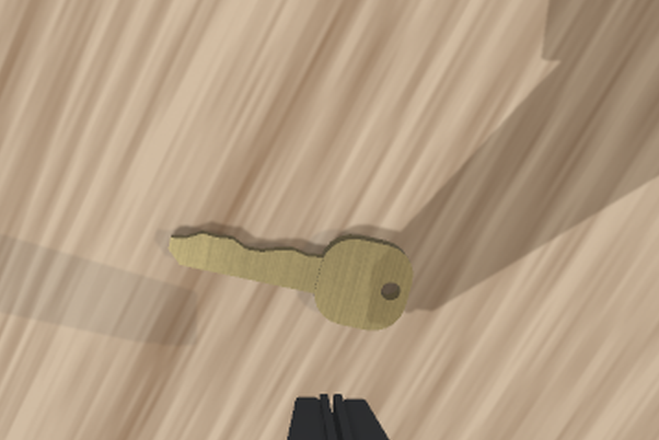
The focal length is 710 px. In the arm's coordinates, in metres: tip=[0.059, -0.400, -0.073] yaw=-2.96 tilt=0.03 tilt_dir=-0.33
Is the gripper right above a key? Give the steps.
Key: pixel (324, 275)
Going straight down, the gripper lands at: (317, 355)
Gap right in the picture ≈ 0.000 m
Gap up in the picture ≈ 0.019 m
Picture right, in the arm's axes = (cos(yaw), sin(yaw)) = (cos(-2.96), sin(-2.96)) = (-0.984, -0.181)
Picture up, in the arm's axes = (-sin(yaw), cos(yaw)) = (0.181, -0.984)
Move = gap right × picture right + gap up × picture up = 0.000 × (-0.984, -0.181) + 0.019 × (0.181, -0.984) = (0.003, -0.019) m
Goal = tip + move = (0.059, -0.400) + (0.003, -0.019) = (0.062, -0.419) m
Length of the move = √(0.003² + (-0.019)²) = 0.019 m
Lined up (within 0.02 m)? 0.019 < 0.02, so yes
